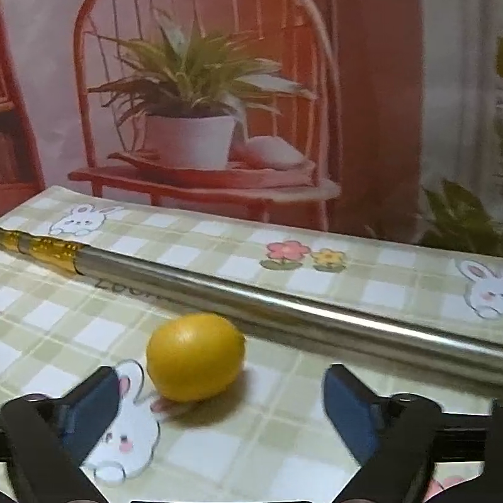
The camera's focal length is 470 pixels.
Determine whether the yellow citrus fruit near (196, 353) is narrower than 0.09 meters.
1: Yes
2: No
1
